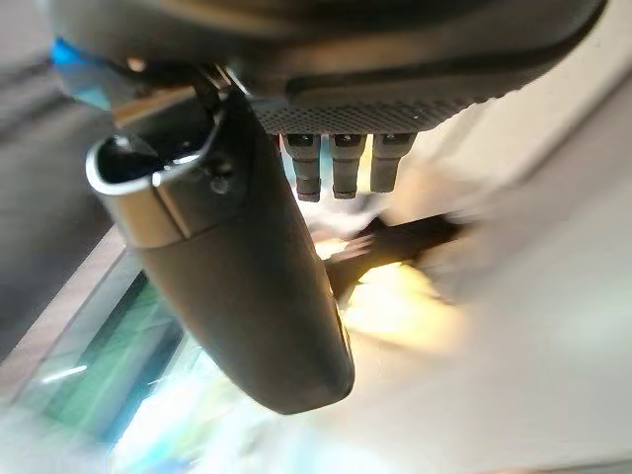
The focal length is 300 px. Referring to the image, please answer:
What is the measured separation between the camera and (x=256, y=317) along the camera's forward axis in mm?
70

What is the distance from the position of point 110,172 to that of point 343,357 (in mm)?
82

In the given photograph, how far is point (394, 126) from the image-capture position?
8.3 cm

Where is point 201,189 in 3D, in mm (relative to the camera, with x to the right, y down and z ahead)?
(-20, -10, 53)

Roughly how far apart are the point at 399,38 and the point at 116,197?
0.184 feet

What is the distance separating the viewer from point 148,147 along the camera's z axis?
5.4 centimetres

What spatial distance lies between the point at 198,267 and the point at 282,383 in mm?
48

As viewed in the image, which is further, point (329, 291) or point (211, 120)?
point (329, 291)

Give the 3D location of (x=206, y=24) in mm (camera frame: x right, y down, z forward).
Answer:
(-16, -32, 44)

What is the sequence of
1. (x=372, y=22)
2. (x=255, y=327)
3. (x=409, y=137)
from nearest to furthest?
(x=372, y=22)
(x=255, y=327)
(x=409, y=137)

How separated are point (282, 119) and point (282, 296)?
0.047 metres

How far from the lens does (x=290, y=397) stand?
0.094m

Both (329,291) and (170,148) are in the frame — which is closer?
(170,148)

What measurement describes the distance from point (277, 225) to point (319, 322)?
3.2 centimetres

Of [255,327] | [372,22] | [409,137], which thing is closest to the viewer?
[372,22]

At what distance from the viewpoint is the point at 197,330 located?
0.074 m

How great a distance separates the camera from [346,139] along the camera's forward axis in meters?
0.139

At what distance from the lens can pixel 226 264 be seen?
6.0cm

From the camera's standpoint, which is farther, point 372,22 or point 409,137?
point 409,137

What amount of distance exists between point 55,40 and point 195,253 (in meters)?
0.041

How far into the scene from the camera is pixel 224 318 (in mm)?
69

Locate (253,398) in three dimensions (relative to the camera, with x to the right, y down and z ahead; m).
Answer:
(-0.020, 0.050, 0.096)

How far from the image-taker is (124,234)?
0.062m
